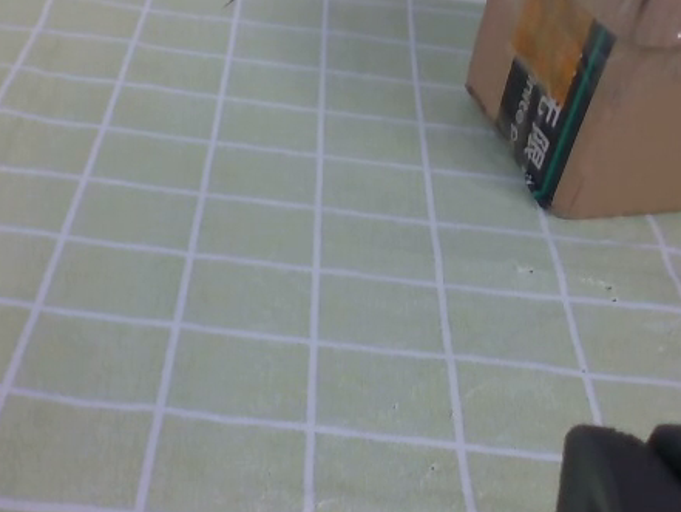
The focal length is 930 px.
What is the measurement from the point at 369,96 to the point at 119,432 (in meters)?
0.245

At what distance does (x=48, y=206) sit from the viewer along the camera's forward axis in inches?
14.19

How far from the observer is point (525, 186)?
42.3cm

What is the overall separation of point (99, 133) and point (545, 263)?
0.644ft

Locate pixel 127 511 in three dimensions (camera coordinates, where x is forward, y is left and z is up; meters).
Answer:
(0.257, 0.060, -0.072)

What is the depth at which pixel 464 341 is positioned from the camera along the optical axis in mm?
336

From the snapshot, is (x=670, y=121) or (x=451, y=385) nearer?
(x=451, y=385)

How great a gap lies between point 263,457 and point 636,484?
0.648ft

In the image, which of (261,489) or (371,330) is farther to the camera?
(371,330)

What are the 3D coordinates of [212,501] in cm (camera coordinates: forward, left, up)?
(26.4, 3.7, -7.1)

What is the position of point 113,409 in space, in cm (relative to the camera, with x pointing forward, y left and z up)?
(28.5, 7.0, -4.7)

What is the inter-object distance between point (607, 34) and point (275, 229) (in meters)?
0.139

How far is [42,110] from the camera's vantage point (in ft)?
1.358

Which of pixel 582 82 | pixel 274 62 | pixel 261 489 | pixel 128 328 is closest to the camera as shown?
pixel 261 489

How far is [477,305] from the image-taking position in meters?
0.353

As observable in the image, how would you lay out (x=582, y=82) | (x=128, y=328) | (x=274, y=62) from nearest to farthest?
(x=128, y=328) < (x=582, y=82) < (x=274, y=62)

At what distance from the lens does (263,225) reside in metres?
0.372

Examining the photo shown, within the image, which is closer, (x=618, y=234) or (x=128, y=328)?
(x=128, y=328)

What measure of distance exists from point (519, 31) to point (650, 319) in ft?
0.416

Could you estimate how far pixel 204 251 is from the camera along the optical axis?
353mm

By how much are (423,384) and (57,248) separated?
14.2cm

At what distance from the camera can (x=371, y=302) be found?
13.57 inches

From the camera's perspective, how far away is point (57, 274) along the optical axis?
1.083ft
